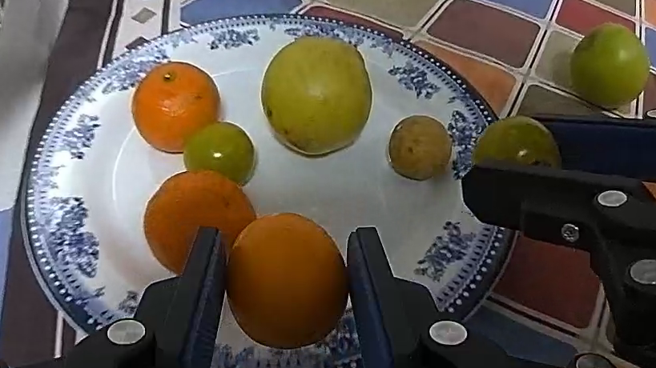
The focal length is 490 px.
For grasp planning: is the width of the small round orange seen at (178, 98) less than 0.02 meters? Return a boolean.
false
Considering the location of the blue-and-white patterned ceramic plate seen at (93, 174), what displacement along the camera's left/right, up/down and forward/back would the small round orange seen at (178, 98) need to reach it?
0.041 meters left; 0.034 meters down; 0.000 meters back
